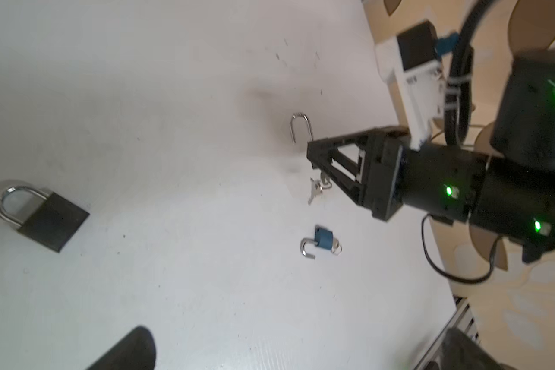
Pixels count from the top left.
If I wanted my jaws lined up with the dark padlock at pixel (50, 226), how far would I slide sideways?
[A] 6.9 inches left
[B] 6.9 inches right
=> [A]
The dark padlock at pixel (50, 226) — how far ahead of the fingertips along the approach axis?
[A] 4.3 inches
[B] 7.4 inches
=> [A]
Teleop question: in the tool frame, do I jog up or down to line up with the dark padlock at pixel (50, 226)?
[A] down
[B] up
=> [A]
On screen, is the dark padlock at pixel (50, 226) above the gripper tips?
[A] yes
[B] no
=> [A]
